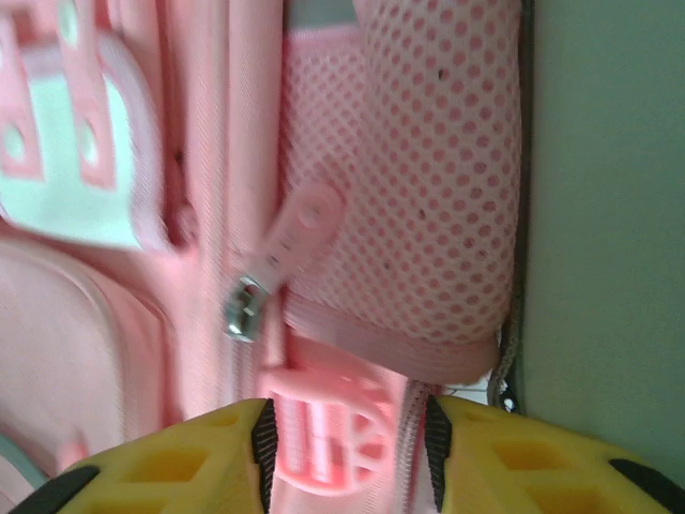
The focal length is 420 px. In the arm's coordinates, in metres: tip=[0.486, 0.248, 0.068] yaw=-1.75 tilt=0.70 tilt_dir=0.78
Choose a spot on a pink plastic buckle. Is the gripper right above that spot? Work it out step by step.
Pink plastic buckle: at (321, 428)
Going straight down, the gripper lands at: (371, 402)
Offset right in the image ≈ -0.014 m
Offset up in the image ≈ -0.010 m
Image right, in the arm's axes = (cos(yaw), sin(yaw)) = (cos(-1.75), sin(-1.75)) = (-0.178, -0.984)
Image up, in the arm's axes = (-sin(yaw), cos(yaw)) = (0.984, -0.178)
Move = offset right × image right + offset up × image up = -0.014 × (-0.178, -0.984) + (-0.010) × (0.984, -0.178) = (-0.007, 0.016) m
Target = tip + move = (0.486, 0.248) + (-0.007, 0.016) = (0.479, 0.264) m
Length of the move = √((-0.007)² + 0.016²) = 0.017 m
Lined up (within 0.02 m)? 0.017 < 0.02, so yes
